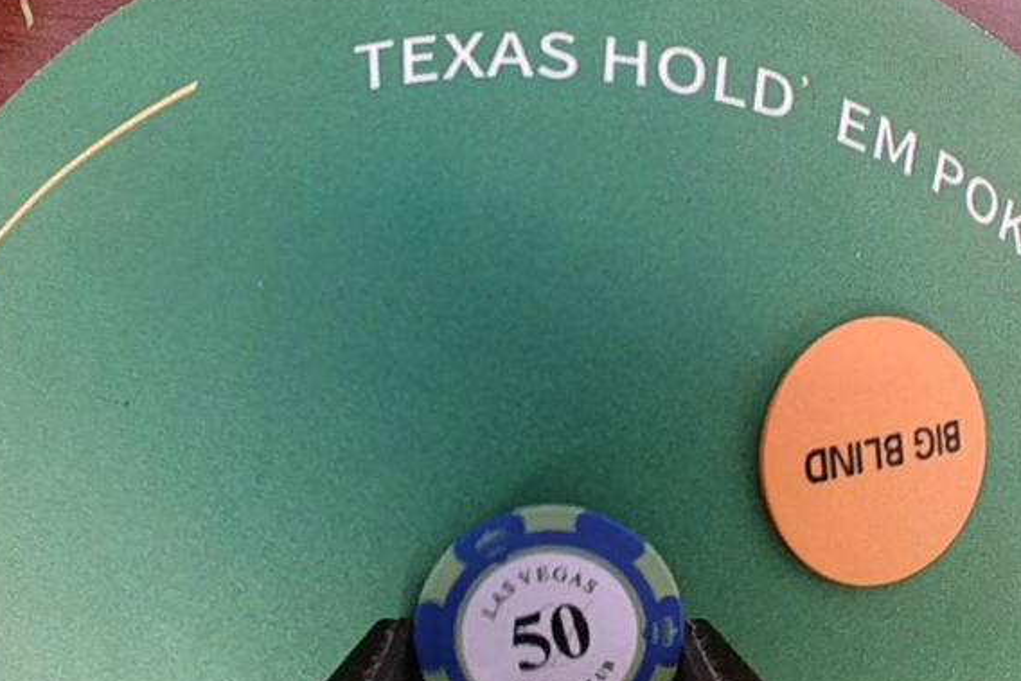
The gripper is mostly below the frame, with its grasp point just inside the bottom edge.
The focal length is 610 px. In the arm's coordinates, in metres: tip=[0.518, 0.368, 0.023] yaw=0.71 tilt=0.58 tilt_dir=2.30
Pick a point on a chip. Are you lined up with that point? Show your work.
Chip: pixel (549, 615)
Spot straight below the gripper: (542, 654)
Error right in the image: about 0.001 m
Error up in the image: about 0.012 m
Image right, in the arm's axes = (cos(yaw), sin(yaw)) = (cos(0.71), sin(0.71)) = (0.758, 0.652)
Image up, in the arm's axes = (-sin(yaw), cos(yaw)) = (-0.652, 0.758)
Move = error right * image right + error up * image up = 0.001 * (0.758, 0.652) + 0.012 * (-0.652, 0.758) = (-0.007, 0.010) m
Target = tip + move = (0.518, 0.368) + (-0.007, 0.010) = (0.511, 0.378) m
Distance to move = sqrt((-0.007)^2 + 0.010^2) = 0.012 m
Lined up (within 0.02 m)? 0.012 < 0.02, so yes
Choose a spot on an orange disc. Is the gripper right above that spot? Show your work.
Orange disc: pixel (872, 457)
Spot straight below the gripper: (542, 654)
Error right in the image: about 0.059 m
Error up in the image: about 0.031 m
Image right, in the arm's axes = (cos(yaw), sin(yaw)) = (cos(0.71), sin(0.71)) = (0.758, 0.652)
Image up, in the arm's axes = (-sin(yaw), cos(yaw)) = (-0.652, 0.758)
Move = error right * image right + error up * image up = 0.059 * (0.758, 0.652) + 0.031 * (-0.652, 0.758) = (0.025, 0.062) m
Target = tip + move = (0.518, 0.368) + (0.025, 0.062) = (0.543, 0.430) m
Distance to move = sqrt(0.025^2 + 0.062^2) = 0.067 m
Lined up (within 0.02 m)? 0.067 >= 0.02, so no
